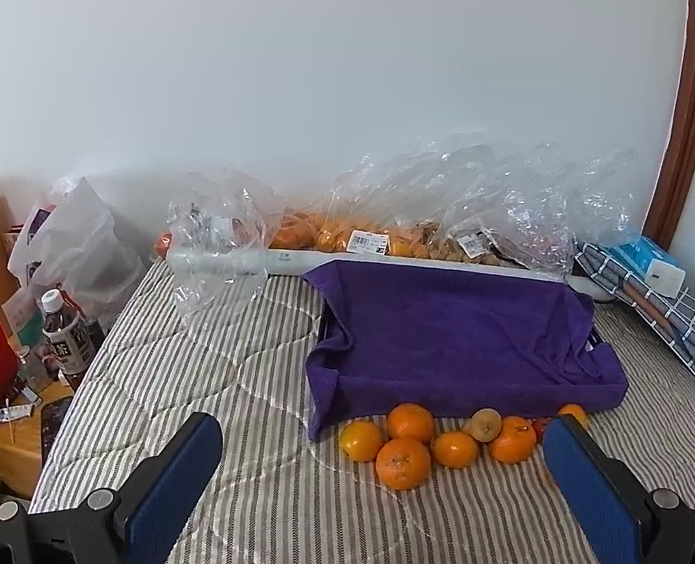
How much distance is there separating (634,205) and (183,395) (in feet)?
2.86

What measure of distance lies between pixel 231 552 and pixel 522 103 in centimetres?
70.9

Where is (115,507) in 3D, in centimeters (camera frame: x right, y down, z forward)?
(-5.2, 4.7, 6.2)

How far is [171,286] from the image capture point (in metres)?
0.49

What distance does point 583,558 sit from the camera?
200 mm

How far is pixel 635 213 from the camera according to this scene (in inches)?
25.88

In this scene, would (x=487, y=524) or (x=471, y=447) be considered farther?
(x=471, y=447)

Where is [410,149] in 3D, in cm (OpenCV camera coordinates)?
(9.7, -21.2, 58.5)

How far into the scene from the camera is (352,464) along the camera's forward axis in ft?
0.95

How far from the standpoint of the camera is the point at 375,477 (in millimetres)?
280

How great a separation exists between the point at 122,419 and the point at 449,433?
11.75 inches

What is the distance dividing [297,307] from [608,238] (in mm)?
443

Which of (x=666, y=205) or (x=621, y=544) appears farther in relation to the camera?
(x=666, y=205)

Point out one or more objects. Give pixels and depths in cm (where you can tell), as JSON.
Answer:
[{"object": "wooden bedside stand", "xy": [21, 451]}, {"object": "grey-and-white striped quilted mattress", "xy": [289, 548], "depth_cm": 22.3}]

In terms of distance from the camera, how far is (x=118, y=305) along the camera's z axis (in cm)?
56.5

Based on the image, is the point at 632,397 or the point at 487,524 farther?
the point at 632,397

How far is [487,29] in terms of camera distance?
0.49 meters

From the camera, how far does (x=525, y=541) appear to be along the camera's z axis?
223 millimetres
